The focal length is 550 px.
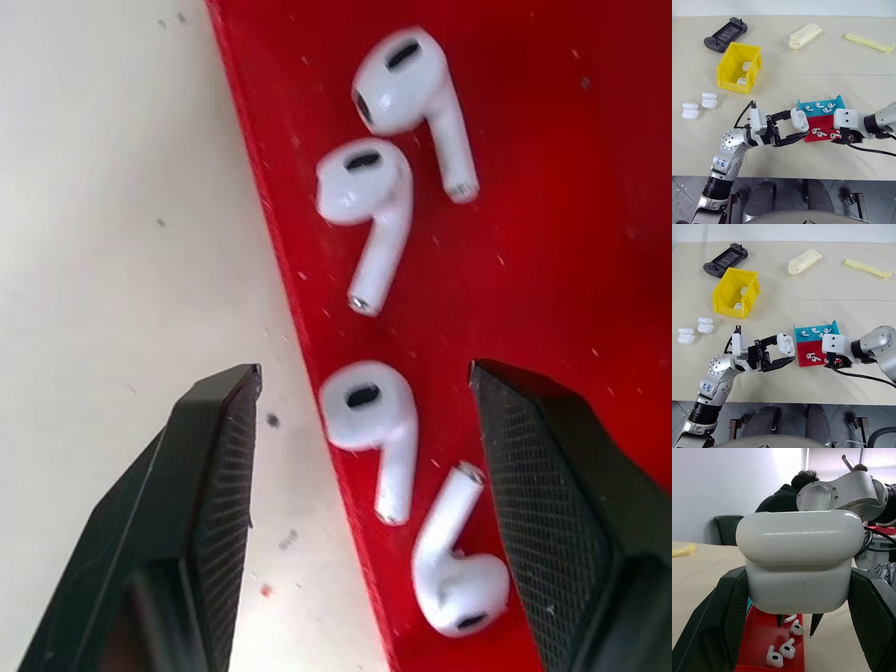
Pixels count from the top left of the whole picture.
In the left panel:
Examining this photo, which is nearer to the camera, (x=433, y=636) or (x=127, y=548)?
(x=127, y=548)

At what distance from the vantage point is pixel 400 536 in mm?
121

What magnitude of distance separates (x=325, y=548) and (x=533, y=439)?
61 mm

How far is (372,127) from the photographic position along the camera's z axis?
0.380ft

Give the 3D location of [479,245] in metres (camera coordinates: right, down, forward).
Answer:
(0.032, -0.020, 0.123)

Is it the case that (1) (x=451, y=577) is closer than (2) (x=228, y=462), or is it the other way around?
(2) (x=228, y=462)

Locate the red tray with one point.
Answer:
[570, 252]

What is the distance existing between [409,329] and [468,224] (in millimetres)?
27

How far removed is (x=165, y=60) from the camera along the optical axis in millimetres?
119

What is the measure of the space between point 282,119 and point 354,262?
0.035 metres

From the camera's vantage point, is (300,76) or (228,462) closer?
(228,462)

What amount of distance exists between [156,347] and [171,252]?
0.84 inches

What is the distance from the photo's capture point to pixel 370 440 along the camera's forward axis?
4.37 inches

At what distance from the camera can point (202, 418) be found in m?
0.077

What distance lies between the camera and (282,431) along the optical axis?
119 mm

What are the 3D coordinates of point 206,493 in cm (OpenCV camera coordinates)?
(-1.5, 1.9, 6.5)

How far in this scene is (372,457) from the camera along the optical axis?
121 millimetres

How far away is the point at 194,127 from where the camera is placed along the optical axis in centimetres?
12.0
